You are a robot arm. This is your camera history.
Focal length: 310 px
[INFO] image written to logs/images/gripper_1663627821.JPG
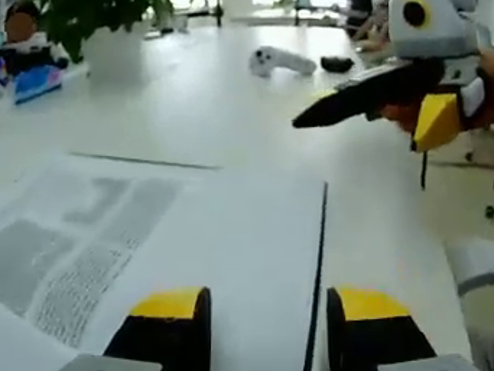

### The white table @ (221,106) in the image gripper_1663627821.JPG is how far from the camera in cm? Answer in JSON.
{"value_cm": 42.5}

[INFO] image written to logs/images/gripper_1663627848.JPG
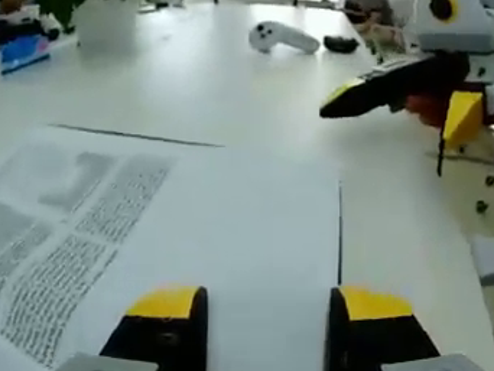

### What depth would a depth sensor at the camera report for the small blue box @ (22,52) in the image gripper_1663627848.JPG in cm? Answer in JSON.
{"value_cm": 51.3}

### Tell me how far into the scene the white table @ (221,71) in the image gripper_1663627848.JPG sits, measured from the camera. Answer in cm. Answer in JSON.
{"value_cm": 41.7}

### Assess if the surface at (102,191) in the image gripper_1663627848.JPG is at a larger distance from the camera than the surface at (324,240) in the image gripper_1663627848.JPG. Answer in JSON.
{"value": true}

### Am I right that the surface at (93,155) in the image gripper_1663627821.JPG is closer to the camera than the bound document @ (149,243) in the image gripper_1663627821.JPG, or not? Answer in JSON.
{"value": false}

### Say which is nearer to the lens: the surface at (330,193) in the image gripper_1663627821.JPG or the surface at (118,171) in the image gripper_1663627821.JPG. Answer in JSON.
{"value": "surface at (330,193) in the image gripper_1663627821.JPG"}

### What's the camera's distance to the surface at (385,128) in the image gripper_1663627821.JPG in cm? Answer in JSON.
{"value_cm": 34.1}

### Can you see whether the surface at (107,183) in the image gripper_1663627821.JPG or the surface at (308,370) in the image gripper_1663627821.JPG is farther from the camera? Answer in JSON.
{"value": "surface at (107,183) in the image gripper_1663627821.JPG"}

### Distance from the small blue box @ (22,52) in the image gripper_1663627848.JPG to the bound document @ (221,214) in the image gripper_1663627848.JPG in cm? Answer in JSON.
{"value_cm": 68.4}

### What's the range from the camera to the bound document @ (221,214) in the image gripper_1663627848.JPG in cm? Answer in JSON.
{"value_cm": 17.5}

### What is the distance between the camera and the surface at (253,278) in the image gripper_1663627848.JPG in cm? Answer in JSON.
{"value_cm": 13.9}

